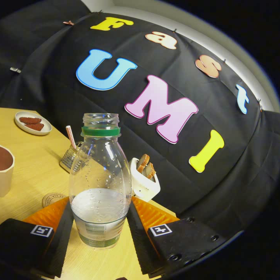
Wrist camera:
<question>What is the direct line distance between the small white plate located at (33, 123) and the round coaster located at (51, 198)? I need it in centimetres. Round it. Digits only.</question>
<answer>49</answer>
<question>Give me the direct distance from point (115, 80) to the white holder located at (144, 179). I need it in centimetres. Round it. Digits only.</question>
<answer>60</answer>
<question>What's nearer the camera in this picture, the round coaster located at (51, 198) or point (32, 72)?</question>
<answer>round coaster located at (51, 198)</answer>
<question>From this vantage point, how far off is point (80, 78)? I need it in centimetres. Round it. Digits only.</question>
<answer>62</answer>
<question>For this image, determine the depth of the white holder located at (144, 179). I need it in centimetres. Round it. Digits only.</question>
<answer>34</answer>
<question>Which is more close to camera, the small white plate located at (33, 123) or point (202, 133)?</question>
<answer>small white plate located at (33, 123)</answer>
